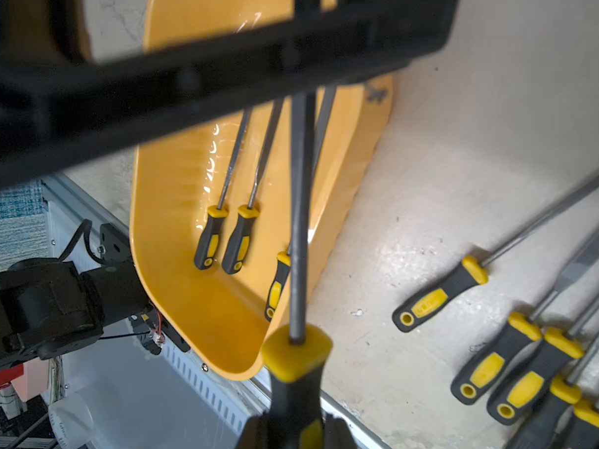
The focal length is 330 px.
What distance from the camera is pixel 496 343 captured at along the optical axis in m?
0.179

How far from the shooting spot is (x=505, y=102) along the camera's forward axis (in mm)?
171

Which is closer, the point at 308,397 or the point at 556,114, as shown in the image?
the point at 308,397

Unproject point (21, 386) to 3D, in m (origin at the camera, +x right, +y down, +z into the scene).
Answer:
(-0.639, 0.347, 0.733)

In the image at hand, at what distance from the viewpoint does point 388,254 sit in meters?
0.221

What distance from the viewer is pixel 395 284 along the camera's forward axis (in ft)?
0.724

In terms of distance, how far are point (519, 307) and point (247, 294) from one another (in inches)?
8.26

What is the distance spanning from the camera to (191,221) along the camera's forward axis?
31.9 cm

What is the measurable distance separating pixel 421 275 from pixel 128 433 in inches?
23.55

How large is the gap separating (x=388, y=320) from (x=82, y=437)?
0.747 metres

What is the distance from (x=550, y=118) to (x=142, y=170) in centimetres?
26.2

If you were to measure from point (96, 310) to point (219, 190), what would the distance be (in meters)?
0.183

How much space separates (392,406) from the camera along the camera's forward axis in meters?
0.239

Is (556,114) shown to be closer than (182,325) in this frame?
Yes

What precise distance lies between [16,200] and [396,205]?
634 millimetres

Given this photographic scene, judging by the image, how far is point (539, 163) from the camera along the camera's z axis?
166mm

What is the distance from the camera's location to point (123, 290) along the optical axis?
364 mm

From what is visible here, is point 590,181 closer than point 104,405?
Yes

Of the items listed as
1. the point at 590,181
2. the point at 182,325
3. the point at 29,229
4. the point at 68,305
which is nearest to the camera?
the point at 590,181

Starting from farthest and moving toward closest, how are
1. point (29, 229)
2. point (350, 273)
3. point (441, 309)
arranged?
1. point (29, 229)
2. point (350, 273)
3. point (441, 309)

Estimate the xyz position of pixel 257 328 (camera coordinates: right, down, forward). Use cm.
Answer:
(-3.7, 8.6, 28.6)

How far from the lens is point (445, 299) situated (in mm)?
190

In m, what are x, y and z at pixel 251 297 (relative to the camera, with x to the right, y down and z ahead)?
(-0.045, 0.063, 0.301)
